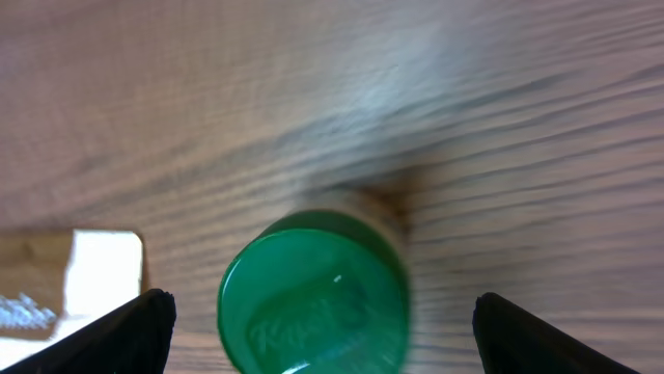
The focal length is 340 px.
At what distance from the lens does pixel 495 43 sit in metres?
0.160

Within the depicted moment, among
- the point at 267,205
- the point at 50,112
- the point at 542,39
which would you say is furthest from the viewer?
the point at 50,112

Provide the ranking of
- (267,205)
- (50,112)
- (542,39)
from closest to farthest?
(542,39) → (267,205) → (50,112)

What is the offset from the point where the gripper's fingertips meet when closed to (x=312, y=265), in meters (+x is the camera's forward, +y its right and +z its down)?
(0.012, -0.005, -0.009)

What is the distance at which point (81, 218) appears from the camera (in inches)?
8.77

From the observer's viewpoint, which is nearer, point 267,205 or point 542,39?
point 542,39

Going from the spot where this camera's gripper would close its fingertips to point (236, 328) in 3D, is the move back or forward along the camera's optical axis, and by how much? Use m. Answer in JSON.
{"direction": "forward", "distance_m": 0.019}

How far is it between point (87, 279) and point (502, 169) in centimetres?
25.0

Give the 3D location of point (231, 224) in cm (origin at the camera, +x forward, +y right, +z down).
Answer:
(20.1, -5.8, 2.4)

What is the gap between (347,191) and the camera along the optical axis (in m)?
0.185

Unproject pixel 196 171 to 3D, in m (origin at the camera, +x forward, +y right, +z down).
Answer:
(0.201, -0.079, -0.008)

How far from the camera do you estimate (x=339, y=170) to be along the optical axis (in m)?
0.184

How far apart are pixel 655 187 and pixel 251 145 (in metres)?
0.200

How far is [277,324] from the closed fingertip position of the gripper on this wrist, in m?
0.026

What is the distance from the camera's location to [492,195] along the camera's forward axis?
0.557 feet

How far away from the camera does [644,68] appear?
150 millimetres

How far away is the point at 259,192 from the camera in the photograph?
195 mm

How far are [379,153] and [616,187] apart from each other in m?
0.113

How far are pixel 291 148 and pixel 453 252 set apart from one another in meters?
0.104

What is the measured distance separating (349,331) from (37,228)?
242 millimetres

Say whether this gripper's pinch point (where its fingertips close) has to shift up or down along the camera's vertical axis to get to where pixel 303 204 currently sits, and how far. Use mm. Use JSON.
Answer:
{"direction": "up", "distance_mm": 24}

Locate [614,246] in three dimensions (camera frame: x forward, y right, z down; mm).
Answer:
(162, 139, 30)

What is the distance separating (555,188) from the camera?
6.44 inches

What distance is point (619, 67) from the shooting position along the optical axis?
15.2 cm

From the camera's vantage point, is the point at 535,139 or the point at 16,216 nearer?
the point at 535,139

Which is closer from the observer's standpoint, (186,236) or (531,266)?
(531,266)

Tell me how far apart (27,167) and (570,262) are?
0.334 metres
